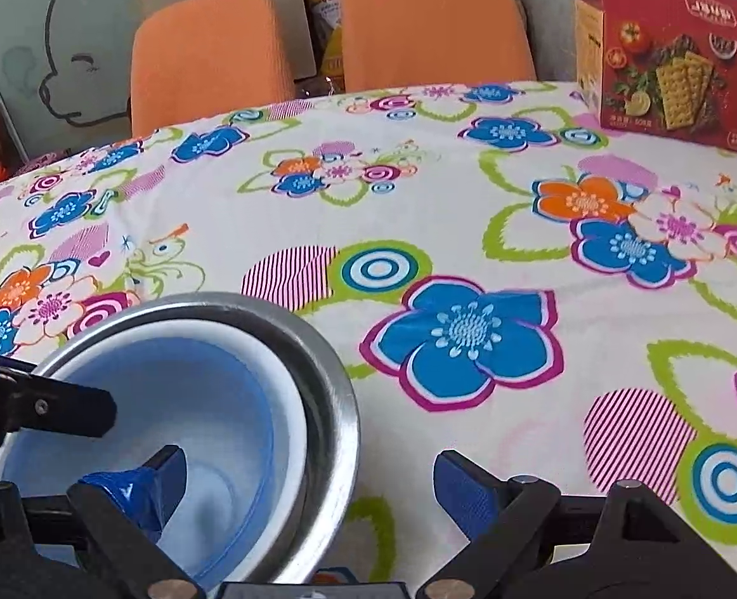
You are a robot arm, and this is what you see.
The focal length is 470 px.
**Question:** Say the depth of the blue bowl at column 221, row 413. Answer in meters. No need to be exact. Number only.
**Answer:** 0.15

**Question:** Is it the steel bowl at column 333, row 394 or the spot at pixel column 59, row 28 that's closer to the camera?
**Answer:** steel bowl at column 333, row 394

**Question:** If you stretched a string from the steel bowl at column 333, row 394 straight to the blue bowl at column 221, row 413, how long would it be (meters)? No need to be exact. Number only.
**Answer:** 0.05

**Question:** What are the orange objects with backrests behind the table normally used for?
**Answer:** They are normally used for sitting on.

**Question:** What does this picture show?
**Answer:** It shows black gripper parts over a floral-covered table with nested bowls and a red box, with orange chairs behind it.

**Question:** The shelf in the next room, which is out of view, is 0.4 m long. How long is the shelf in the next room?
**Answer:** The shelf in the next room is 0.4 m long.

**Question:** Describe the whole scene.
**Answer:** A table is covered with a white cloth printed with colorful flowers, leaves and circles. On the left, nested bowls sit near black gripper parts, and a red box with crackers pictured on it stands at the upper right. Two orange chair backs are visible behind the table.

